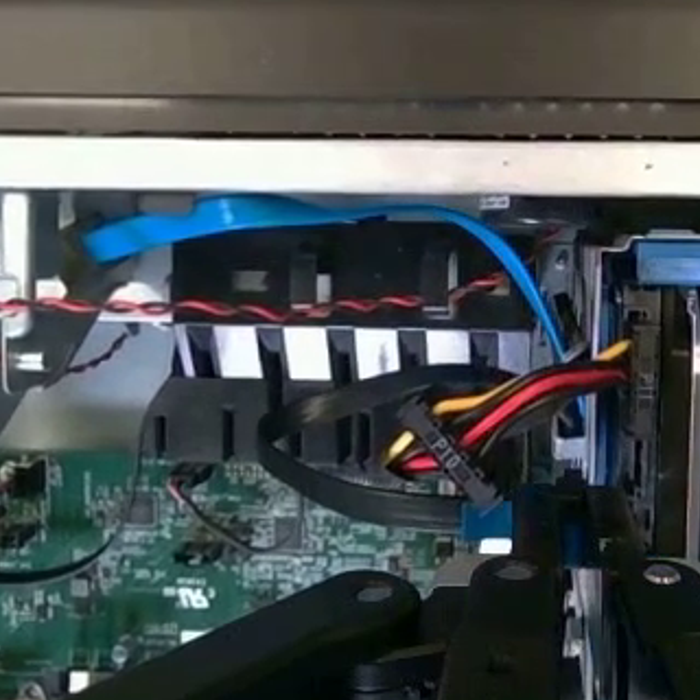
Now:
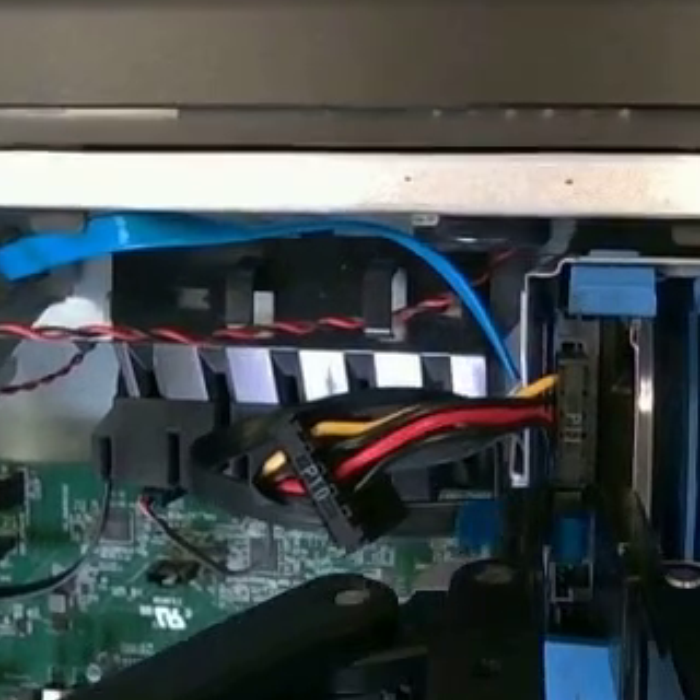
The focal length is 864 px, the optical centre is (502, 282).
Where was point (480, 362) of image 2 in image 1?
[525, 336]
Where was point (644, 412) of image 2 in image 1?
[697, 373]
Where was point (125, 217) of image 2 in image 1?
[229, 200]
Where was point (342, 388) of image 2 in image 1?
[394, 365]
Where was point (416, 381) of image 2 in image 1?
[464, 357]
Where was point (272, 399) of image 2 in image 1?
[325, 376]
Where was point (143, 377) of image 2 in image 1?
[199, 356]
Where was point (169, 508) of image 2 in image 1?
[195, 491]
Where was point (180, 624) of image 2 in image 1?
[203, 604]
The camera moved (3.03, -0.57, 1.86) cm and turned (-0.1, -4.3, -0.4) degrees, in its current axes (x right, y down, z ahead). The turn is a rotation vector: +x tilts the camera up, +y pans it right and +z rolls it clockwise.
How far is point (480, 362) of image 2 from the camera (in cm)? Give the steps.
Same point in image 1: (525, 336)
Lens distortion: small
Without the rotation = (525, 336) rotated by (0.1, 4.3, 0.4) degrees = (590, 335)
Parallax in x = 590 - 480 = 110 px
Pixels from centre = 590 - 502 = 88 px
Depth = (focal length × move right - pixels from centre × move ahead) / parallax = (864 × 3.03 - 88 × 1.86) / 110 = (2617.92 - 163.68) / 110 = 2454.24 / 110 = 22.3 cm
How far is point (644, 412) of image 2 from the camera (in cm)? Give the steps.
Same point in image 1: (697, 373)
Lens distortion: small
Without the rotation = (697, 373) rotated by (0.1, 4.3, 0.4) degrees = (766, 375)
Parallax in x = 766 - 644 = 122 px
Pixels from centre = 766 - 502 = 264 px
Depth = (focal length × move right - pixels from centre × move ahead) / parallax = (864 × 3.03 - 264 × 1.86) / 122 = (2617.92 - 491.04) / 122 = 2126.88 / 122 = 17.4 cm
